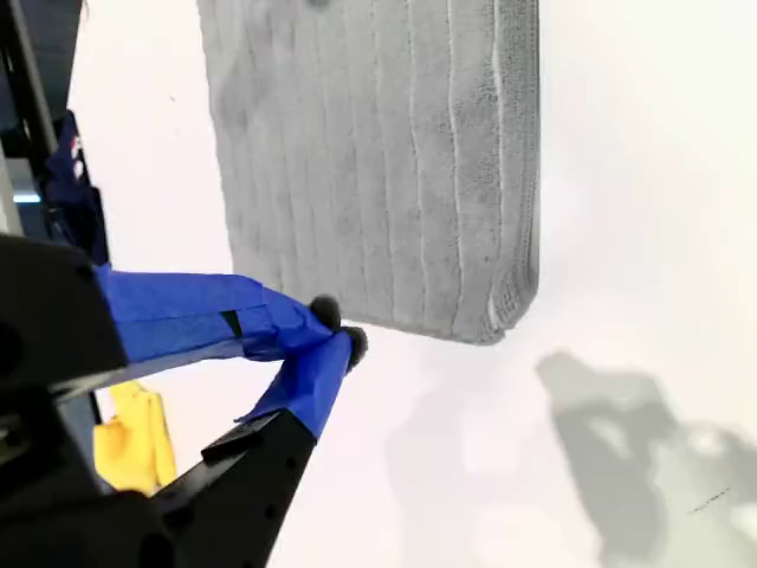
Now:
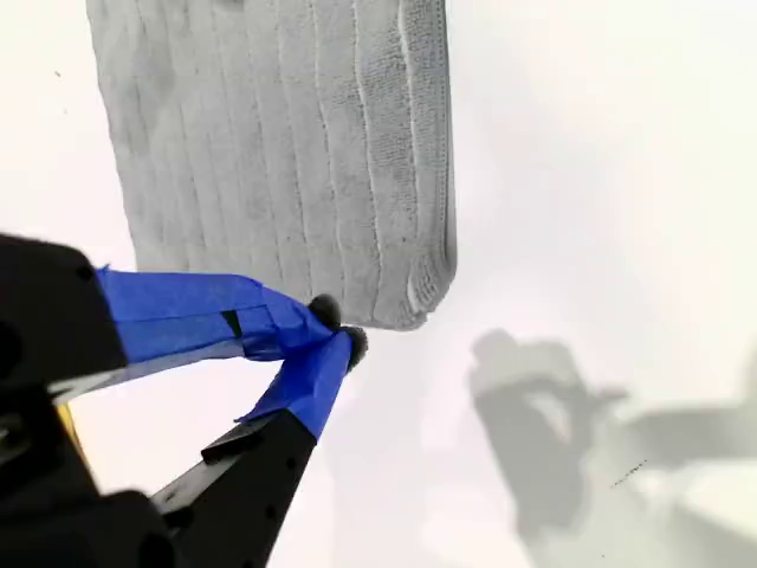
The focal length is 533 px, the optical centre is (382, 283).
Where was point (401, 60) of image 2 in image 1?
[493, 93]
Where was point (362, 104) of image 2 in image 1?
[452, 132]
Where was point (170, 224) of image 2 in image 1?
[266, 237]
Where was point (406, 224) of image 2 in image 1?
[489, 244]
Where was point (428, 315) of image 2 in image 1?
[507, 331]
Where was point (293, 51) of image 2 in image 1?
[391, 83]
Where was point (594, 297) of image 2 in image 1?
[678, 323]
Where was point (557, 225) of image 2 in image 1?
[642, 250]
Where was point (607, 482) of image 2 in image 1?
[685, 508]
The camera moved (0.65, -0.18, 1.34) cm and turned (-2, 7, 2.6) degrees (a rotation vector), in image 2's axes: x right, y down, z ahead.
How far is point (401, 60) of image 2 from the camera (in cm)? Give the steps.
Same point in image 1: (493, 93)
Lens distortion: small
Without the rotation = (493, 93) rotated by (2, -7, -2.6) degrees = (418, 72)
Shift in x = 418 - 401 = 17 px
Pixels from centre = 418 - 382 = 36 px
Depth = (focal length × move right - pixels from centre × move ahead) / shift = (533 × 0.65 - 36 × 1.34) / 17 = (346.45 - 48.24) / 17 = 298.21 / 17 = 17.5 cm
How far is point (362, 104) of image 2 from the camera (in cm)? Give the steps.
Same point in image 1: (452, 132)
Lens distortion: small
Without the rotation = (452, 132) rotated by (2, -7, -2.6) degrees = (380, 111)
Shift in x = 380 - 362 = 18 px
Pixels from centre = 380 - 382 = -2 px
Depth = (focal length × move right - pixels from centre × move ahead) / shift = (533 × 0.65 - (-2) × 1.34) / 18 = (346.45 - (-2.68)) / 18 = 349.13 / 18 = 19.4 cm
